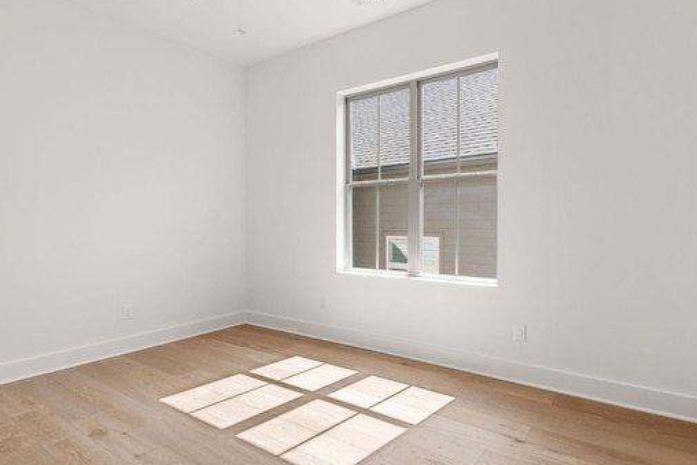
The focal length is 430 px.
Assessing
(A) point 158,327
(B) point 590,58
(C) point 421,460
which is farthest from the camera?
(A) point 158,327

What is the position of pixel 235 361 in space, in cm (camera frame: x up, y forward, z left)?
(-108, 369, 95)

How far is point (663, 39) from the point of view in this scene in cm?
251

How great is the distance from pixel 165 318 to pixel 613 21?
172 inches

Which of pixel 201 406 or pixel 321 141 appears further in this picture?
pixel 321 141

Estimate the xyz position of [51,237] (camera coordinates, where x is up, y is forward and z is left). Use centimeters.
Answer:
(-4, 346, 235)

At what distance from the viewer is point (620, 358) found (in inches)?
107

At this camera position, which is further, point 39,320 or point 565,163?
point 39,320

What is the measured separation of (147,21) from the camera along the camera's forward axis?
12.7 feet

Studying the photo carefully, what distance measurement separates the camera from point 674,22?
2.47 meters

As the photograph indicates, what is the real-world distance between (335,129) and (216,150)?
54.8 inches

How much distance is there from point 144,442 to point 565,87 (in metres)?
3.33

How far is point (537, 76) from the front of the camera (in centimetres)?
298

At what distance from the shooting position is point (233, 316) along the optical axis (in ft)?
16.1

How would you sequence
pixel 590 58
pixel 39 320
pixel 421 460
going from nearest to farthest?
1. pixel 421 460
2. pixel 590 58
3. pixel 39 320

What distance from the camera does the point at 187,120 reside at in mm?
4398

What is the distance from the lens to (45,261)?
344 centimetres

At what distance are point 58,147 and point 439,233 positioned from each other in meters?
3.21

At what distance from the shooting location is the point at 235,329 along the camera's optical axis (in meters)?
4.72

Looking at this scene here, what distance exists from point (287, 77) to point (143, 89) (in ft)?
4.63

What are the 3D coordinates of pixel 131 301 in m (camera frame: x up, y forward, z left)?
(-0.62, 3.99, 1.98)

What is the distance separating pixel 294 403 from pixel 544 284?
1.87 m
